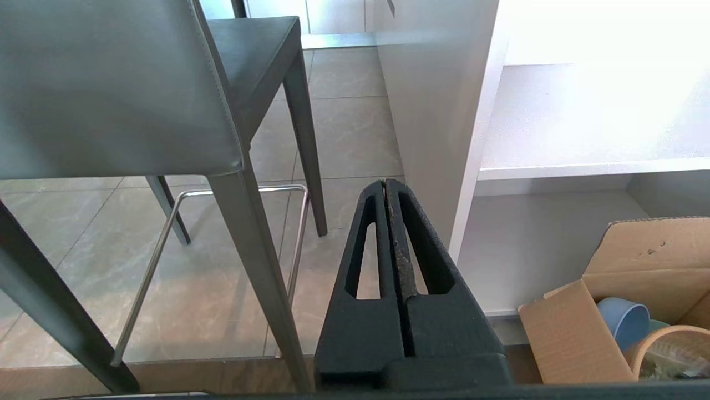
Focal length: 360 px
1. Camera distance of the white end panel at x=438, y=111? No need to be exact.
Approximately 59 centimeters
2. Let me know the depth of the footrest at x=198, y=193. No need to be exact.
Approximately 98 centimeters
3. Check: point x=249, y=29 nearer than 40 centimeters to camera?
Nope
